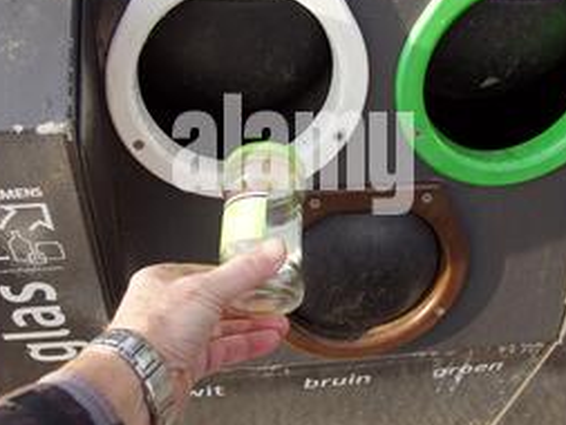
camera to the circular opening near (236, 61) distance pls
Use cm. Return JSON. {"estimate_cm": 140}
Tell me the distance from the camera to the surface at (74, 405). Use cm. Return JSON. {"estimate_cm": 117}
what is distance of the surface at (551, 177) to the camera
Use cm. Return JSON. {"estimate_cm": 150}
